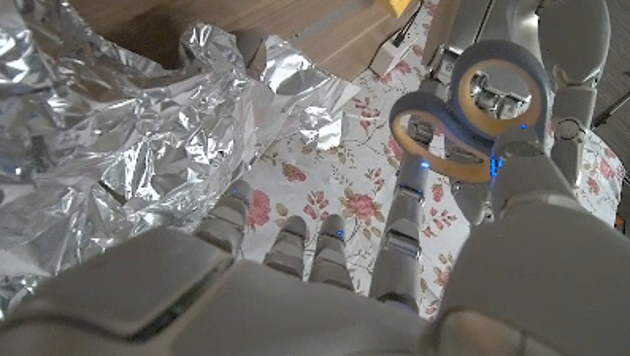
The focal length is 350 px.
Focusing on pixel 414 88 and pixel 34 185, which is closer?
pixel 34 185

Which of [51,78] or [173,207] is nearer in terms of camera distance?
[51,78]

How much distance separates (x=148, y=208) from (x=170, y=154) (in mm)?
53

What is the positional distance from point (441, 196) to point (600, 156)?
711 millimetres

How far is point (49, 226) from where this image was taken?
29.6 centimetres

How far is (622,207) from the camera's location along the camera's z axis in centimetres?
185.8

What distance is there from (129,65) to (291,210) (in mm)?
448

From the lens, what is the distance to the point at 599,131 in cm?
175.4

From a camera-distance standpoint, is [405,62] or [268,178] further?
[405,62]

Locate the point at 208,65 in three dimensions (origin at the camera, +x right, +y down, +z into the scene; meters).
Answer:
(-0.071, -0.071, 0.266)

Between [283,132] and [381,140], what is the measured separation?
36.0 cm

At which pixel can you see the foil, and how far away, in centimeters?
(2, 175), 18.5 centimeters

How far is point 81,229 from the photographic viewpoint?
331mm

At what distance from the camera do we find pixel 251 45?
0.403 meters

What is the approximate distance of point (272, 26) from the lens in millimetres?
414

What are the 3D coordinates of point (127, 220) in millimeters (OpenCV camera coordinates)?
(-167, 37, 355)

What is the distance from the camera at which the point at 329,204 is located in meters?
0.698

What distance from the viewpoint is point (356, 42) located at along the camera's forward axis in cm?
70.2

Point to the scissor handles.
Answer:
(470, 104)
